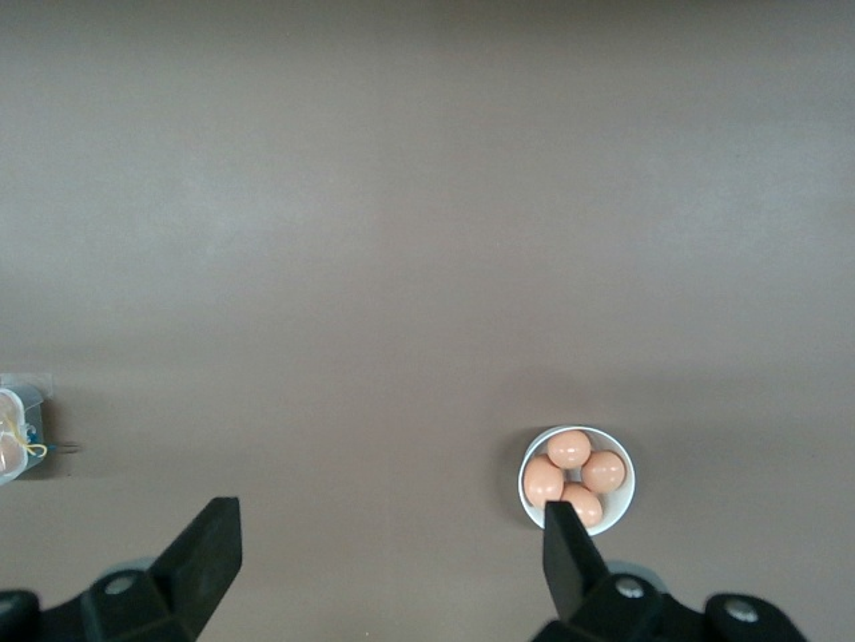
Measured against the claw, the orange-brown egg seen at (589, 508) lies right.
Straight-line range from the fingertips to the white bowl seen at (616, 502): 17 in.
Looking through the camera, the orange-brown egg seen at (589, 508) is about 20 in away.
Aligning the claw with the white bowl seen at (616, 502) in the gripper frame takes 8 in right and 6 in down.
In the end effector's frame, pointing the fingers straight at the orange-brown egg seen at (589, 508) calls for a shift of 7 in right and 6 in down.
